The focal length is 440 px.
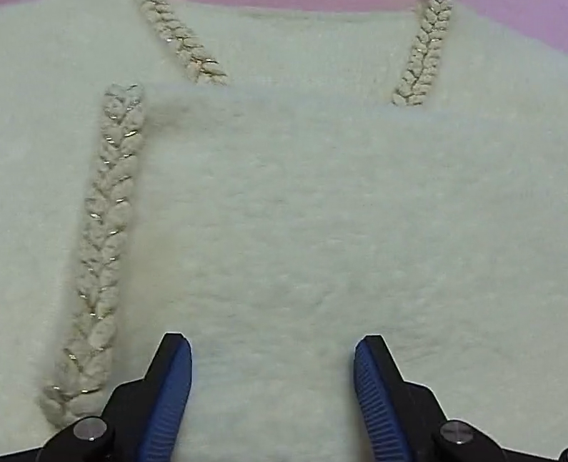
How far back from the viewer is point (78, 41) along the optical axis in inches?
7.29

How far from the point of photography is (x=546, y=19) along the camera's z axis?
309 mm

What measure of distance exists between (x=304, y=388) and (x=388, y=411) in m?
0.034

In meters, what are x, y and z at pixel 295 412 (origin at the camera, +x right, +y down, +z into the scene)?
(0.003, 0.050, 0.114)

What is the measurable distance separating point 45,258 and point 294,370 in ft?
0.282

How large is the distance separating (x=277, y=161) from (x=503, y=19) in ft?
0.855

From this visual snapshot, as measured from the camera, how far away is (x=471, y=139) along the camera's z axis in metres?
0.185

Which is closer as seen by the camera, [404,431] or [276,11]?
[404,431]

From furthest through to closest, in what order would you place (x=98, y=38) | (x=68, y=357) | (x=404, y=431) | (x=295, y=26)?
1. (x=295, y=26)
2. (x=98, y=38)
3. (x=68, y=357)
4. (x=404, y=431)

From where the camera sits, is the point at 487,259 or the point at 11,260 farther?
the point at 487,259

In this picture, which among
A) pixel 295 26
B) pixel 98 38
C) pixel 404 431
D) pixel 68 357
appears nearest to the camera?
pixel 404 431

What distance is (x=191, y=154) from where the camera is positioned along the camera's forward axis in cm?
15.4

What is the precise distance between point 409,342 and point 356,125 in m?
0.090

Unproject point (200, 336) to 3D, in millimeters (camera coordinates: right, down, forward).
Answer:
(-24, 30, 122)

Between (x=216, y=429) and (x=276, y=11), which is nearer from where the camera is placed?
(x=216, y=429)

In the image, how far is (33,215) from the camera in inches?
5.29

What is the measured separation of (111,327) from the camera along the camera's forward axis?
0.373 feet

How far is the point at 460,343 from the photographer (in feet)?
0.430

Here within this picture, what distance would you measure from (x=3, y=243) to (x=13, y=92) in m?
0.080

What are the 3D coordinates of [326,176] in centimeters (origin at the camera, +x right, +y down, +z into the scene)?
(1.5, -2.0, 15.7)

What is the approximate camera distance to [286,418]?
0.112 m

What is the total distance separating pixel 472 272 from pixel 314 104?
0.302ft

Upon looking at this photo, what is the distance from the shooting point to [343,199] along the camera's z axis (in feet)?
0.502
